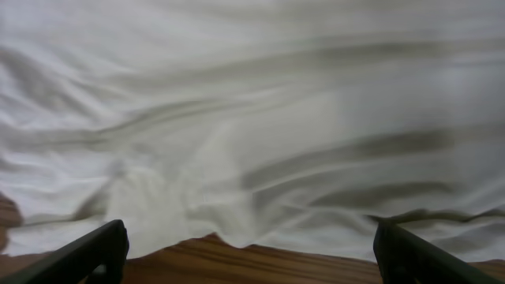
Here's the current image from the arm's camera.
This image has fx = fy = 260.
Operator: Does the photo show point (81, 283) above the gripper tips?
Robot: No.
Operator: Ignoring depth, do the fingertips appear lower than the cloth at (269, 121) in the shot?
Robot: Yes.
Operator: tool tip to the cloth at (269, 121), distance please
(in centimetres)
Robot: 9.3 cm in a straight line.
